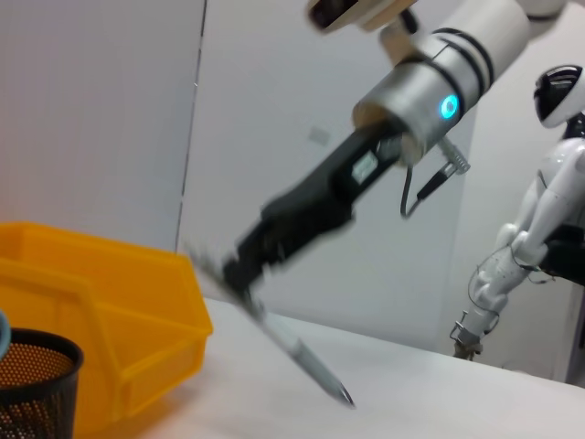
For this image, is the spot at (140,67) less than 330 mm away from the camera? Write 1 for yes and 0 for no.
0
For this image, is the spot at (213,30) less than 1000 mm away from the camera? Write 1 for yes and 0 for no.
1
For this image, is the spot at (33,342) less than 200 mm away from the camera? Write 1 for yes and 0 for no.
0
For this image, is the spot at (579,209) less than 900 mm away from the camera? Write 1 for yes and 0 for no.
0
For this image, is the spot at (347,331) less than 400 mm away from the camera? Write 1 for yes and 0 for no.
0
For this image, is the spot at (487,339) less than 3000 mm away from the camera? Write 1 for yes and 0 for no.
1
Judge whether the spot at (419,386) lies more than 1000 mm away from the camera. Write 1 for yes and 0 for no.
0
distance from the spot at (33,342) to the spot at (579,209)? (in millimetres)
Roughly 1779 mm
